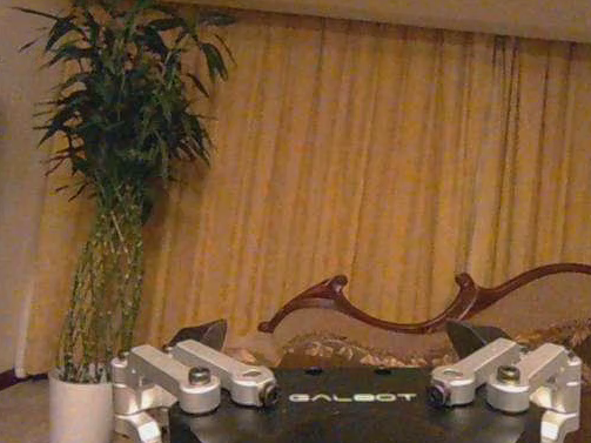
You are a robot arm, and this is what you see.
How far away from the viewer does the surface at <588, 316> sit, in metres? 1.919
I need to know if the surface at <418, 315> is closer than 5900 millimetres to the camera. Yep.
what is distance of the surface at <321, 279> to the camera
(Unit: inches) 102.7
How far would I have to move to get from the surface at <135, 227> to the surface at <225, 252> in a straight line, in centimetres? 69.1
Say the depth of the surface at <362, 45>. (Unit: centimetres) 268.2
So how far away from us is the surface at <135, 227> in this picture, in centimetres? 210.0
